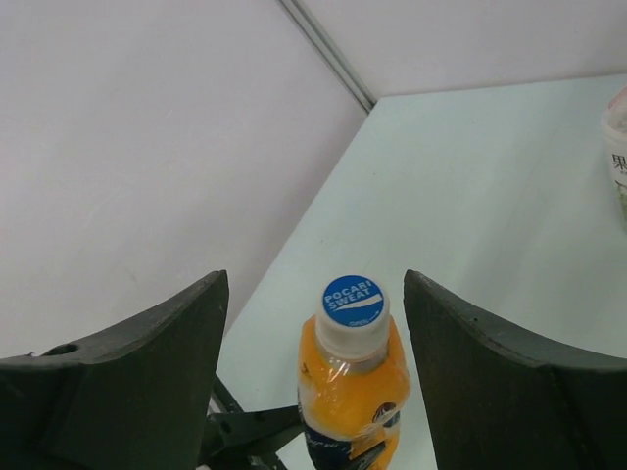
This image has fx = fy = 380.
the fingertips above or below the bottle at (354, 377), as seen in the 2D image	Above
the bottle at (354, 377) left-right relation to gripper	Right
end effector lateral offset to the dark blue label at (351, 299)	1.6 cm right
